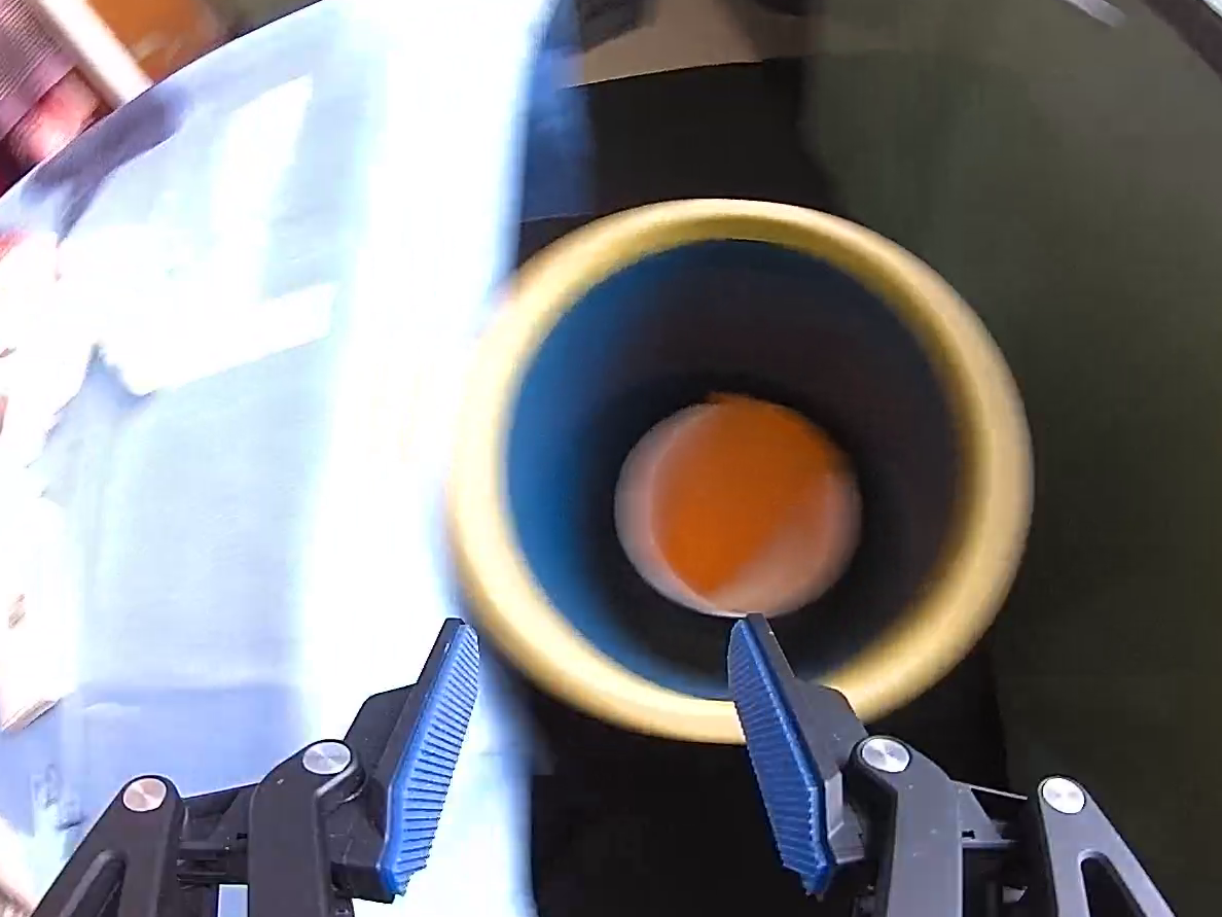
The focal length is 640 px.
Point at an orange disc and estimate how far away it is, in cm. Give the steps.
Position in the image: (739, 502)
Opposite edges: (730, 617), (745, 395)
Size in the image = sqrt((745 - 730)^2 + (617 - 395)^2) = 223 px
Real size ≈ 12.6 cm
Depth = focal length * real size / size in the image = 640 * 12.6 / 223 = 36.2 cm
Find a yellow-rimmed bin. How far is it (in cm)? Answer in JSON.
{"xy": [1001, 462], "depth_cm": 20.9}
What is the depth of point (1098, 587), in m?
0.44
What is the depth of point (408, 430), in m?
0.21
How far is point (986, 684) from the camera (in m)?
0.67
